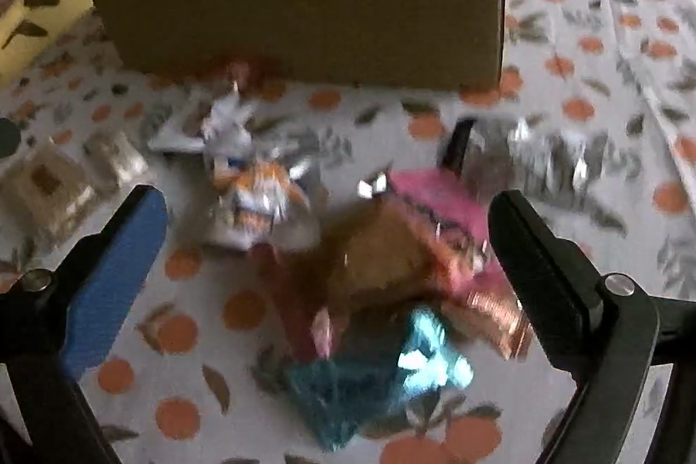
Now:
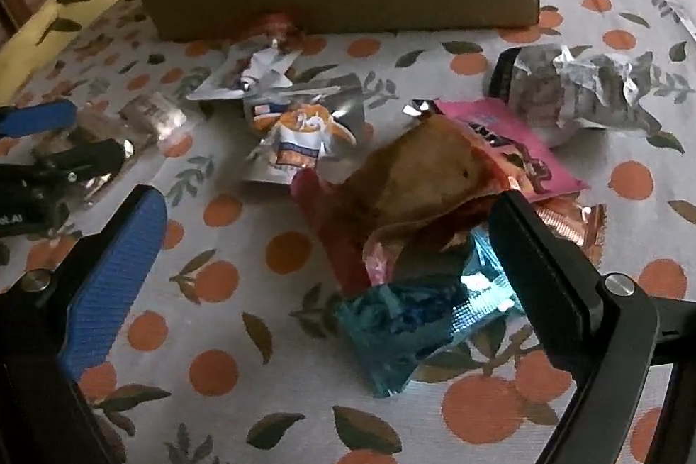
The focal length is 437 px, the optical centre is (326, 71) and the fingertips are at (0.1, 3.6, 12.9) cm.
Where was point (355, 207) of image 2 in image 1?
[306, 279]
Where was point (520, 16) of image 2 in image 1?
[481, 80]
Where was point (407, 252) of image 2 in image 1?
[353, 327]
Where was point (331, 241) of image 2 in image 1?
[284, 305]
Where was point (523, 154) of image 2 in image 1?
[467, 238]
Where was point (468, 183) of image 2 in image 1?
[412, 272]
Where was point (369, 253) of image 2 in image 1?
[318, 326]
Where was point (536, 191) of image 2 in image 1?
[478, 275]
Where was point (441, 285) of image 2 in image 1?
[381, 362]
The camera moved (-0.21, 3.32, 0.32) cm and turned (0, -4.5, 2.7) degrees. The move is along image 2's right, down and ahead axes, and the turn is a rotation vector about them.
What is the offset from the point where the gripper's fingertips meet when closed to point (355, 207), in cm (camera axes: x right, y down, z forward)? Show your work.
In image 1: (306, 279)
Lens distortion: too large to triangulate
Estimated depth: about 15.7 cm
Right of the camera: about 1.1 cm
Down from the camera: about 5.1 cm
From the fingertips = (right, down, depth) - fingertips = (1.1, 5.1, 15.7) - (0.1, 3.6, 12.9) = (1.0, 1.5, 2.8) cm
Would closing now pinch that exact spot? no
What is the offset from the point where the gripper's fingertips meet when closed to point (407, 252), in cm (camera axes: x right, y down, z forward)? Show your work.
In image 1: (353, 327)
Lens distortion: too large to triangulate
Estimated depth: about 14.5 cm
Right of the camera: about 2.9 cm
Down from the camera: about 6.5 cm
From the fingertips = (right, down, depth) - fingertips = (2.9, 6.5, 14.5) - (0.1, 3.6, 12.9) = (2.8, 2.9, 1.6) cm
Would closing now pinch that exact spot? no
